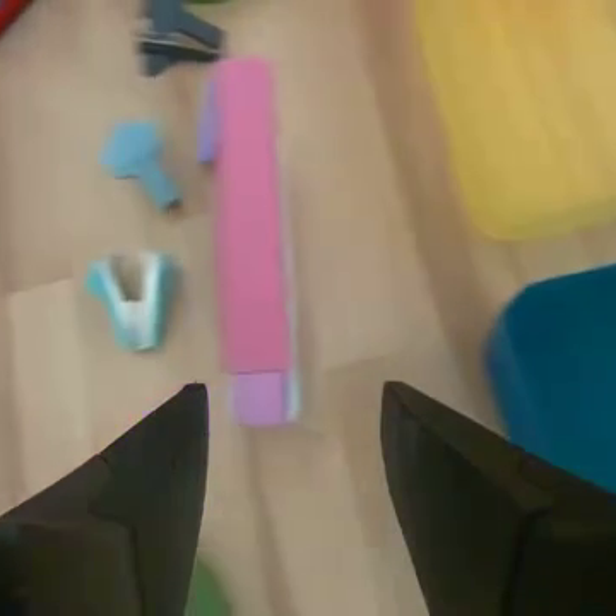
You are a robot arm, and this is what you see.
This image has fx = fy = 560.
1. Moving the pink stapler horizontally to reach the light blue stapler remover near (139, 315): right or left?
Left.
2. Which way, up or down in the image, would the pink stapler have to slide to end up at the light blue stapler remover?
Down.
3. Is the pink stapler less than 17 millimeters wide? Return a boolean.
False
